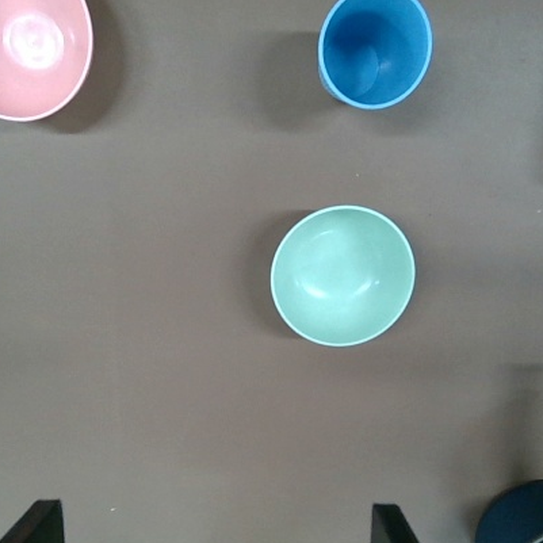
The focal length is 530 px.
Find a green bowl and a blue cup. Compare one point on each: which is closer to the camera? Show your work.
Green bowl: at (341, 267), depth: about 53.8 cm
Blue cup: at (375, 38), depth: about 45.5 cm
Comparison: 45.5 < 53.8
Closer: blue cup
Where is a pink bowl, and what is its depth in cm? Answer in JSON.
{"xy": [14, 54], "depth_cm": 46.0}
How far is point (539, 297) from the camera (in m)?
0.558
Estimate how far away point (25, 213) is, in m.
0.518
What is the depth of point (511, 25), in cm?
47.3
